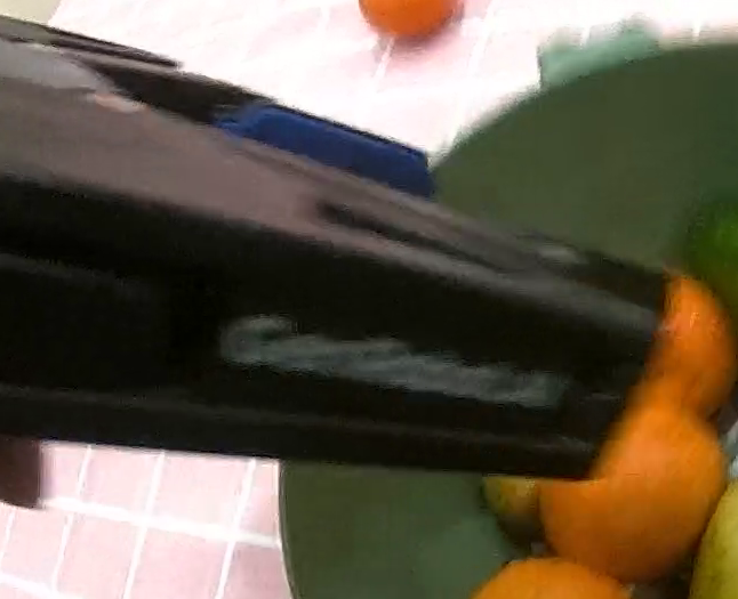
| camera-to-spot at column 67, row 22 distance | 0.607 metres |
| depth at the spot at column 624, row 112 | 0.214 metres |
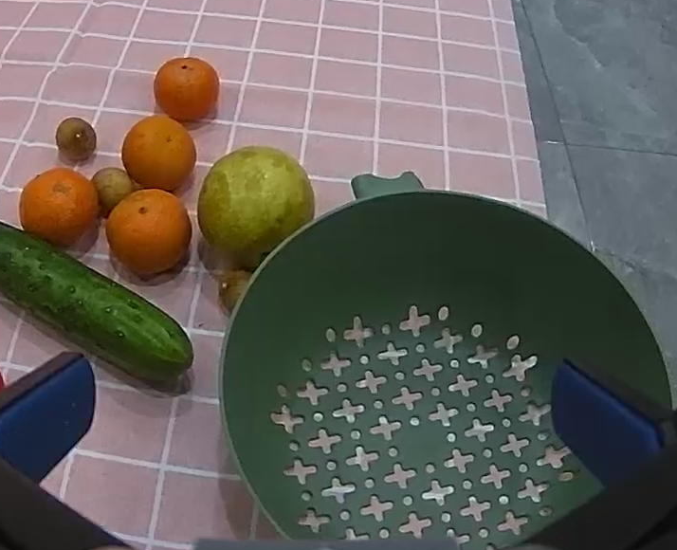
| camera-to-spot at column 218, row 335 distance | 0.372 metres |
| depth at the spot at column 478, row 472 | 0.345 metres |
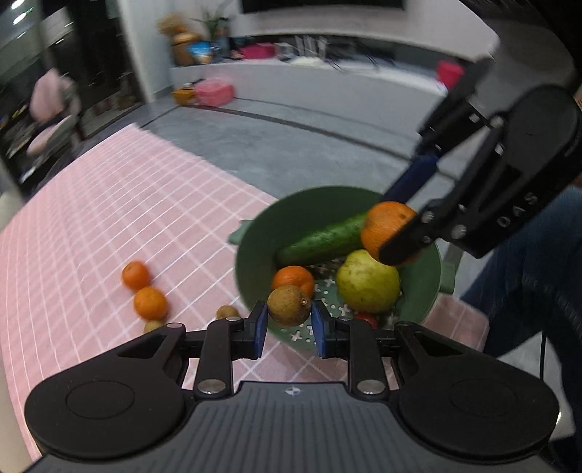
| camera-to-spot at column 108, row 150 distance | 0.679 metres |
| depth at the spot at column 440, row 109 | 0.153 metres |
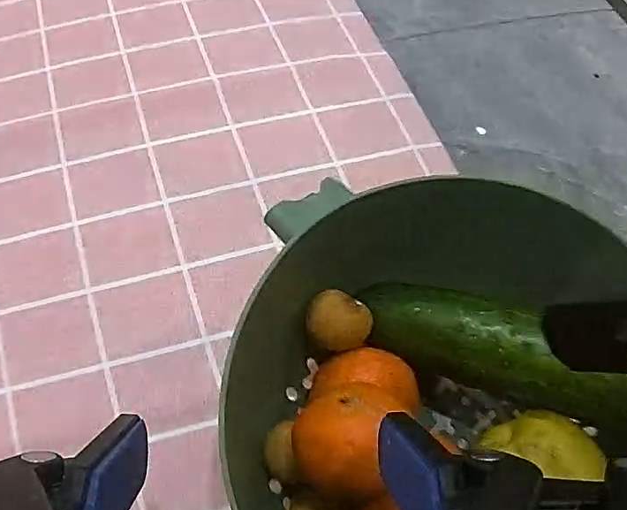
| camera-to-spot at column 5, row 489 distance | 0.087 metres |
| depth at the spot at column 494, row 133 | 0.935 metres |
